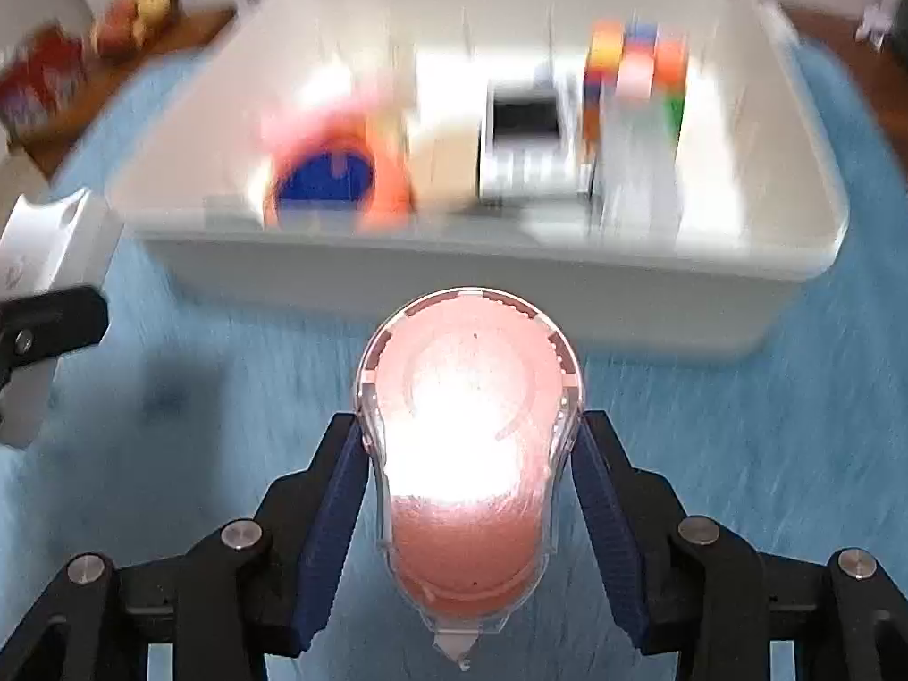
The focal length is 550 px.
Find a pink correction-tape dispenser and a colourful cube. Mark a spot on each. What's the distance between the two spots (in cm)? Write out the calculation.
Pink correction-tape dispenser: pixel (467, 457), depth ~ 10.0 cm
Colourful cube: pixel (636, 64), depth ~ 26.3 cm
Difference in the image plane ~ 17.0 cm
Depth difference = 26.3 - 10.0 = 16.3 cm
Straight-line distance = sqrt(difference in the image plane**2 + depth difference**2) = sqrt(17.0**2 + 16.3**2) = 23.6 cm
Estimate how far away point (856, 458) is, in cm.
18.5
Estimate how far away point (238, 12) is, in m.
1.076
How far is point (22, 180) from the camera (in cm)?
163.0
